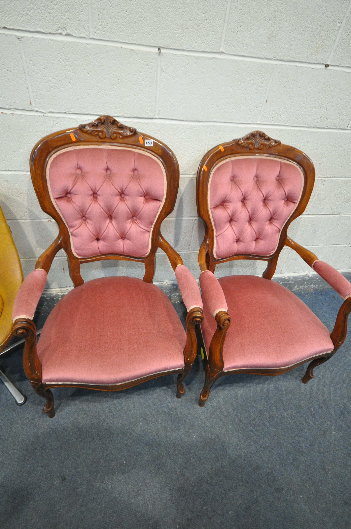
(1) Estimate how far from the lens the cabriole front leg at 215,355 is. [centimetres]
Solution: 107.7
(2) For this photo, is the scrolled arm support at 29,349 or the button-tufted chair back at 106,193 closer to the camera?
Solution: scrolled arm support
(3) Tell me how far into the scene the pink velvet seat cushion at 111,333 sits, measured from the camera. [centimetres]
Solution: 106.8
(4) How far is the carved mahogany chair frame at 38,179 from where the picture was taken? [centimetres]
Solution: 106.4
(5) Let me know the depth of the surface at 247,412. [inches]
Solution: 52.2
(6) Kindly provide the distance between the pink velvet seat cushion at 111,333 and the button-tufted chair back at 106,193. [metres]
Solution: 0.527
